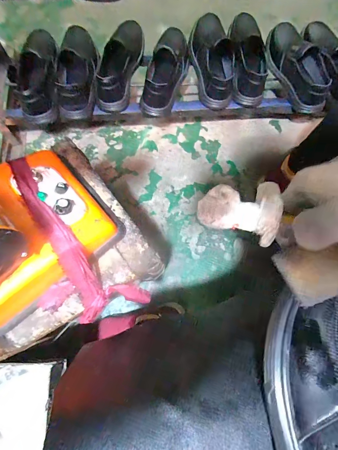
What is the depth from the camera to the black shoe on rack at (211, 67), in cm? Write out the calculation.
Edges: (207, 13), (217, 110)
Physical size across the line of sight ≈ 26.6 cm
Apparent size = √((217 − 207)² + (110 − 13)²) = 98 px
Focal length ≈ 270 px
Distance from the camera = focal length × physical size ÷ apparent size = 270 × 26.6 ÷ 98 = 73.3 cm
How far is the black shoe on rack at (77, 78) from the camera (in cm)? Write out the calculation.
Edges: (81, 26), (72, 120)
Physical size across the line of sight ≈ 24.3 cm
Apparent size = √((81 − 72)² + (120 − 26)²) = 94 px
Distance from the camera = focal length × physical size ÷ apparent size = 270 × 24.3 ÷ 94 = 69.8 cm
